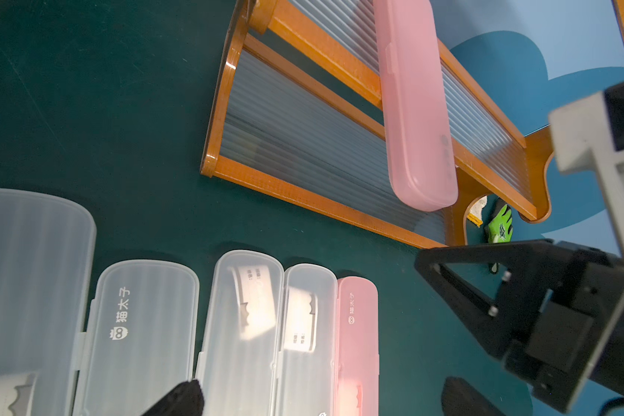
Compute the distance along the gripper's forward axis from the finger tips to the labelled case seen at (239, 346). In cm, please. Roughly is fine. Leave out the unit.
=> 11
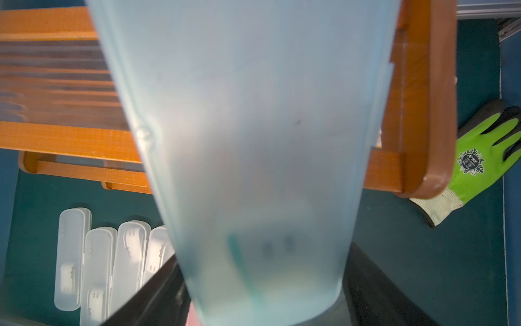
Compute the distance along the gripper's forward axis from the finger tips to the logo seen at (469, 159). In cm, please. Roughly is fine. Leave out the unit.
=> 23
